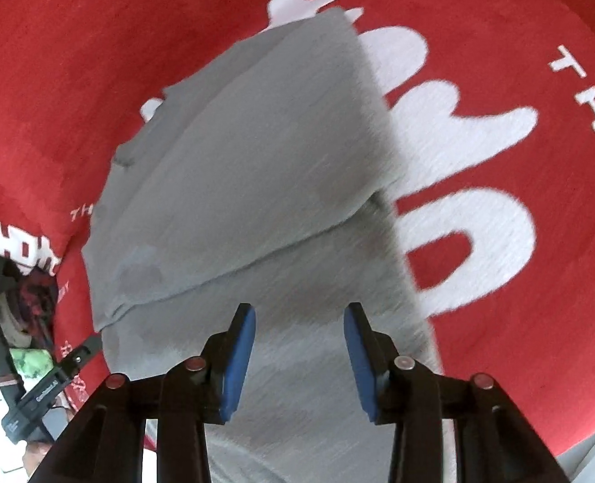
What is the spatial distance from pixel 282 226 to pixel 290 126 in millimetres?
59

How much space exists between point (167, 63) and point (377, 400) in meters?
0.313

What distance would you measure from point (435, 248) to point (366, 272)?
4.0 centimetres

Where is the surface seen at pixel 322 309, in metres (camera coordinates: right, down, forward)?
(0.014, 0.039, 0.155)

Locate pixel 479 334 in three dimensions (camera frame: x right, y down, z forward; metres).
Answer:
(0.096, 0.050, 0.118)

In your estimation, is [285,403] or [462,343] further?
[285,403]

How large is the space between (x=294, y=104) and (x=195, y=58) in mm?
168

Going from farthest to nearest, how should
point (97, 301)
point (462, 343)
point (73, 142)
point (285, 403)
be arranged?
point (97, 301) → point (73, 142) → point (285, 403) → point (462, 343)

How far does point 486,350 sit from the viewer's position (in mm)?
115

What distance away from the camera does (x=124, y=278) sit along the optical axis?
246 millimetres

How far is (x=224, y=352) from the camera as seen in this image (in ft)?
0.281

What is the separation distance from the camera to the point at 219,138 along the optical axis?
181 mm

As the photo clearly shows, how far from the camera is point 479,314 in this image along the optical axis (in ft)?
0.387

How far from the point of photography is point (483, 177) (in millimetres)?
119

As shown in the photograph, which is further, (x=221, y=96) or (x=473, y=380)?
(x=221, y=96)

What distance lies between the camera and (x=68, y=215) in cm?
34.8

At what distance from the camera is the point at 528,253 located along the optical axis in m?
0.106

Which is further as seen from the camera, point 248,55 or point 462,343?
point 248,55

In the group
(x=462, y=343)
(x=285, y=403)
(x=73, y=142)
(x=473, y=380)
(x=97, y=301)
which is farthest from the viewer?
(x=97, y=301)

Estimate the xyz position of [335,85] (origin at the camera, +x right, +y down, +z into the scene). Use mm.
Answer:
(22, -89, 139)

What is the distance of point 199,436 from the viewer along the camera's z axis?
51 millimetres

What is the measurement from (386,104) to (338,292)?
0.115 metres
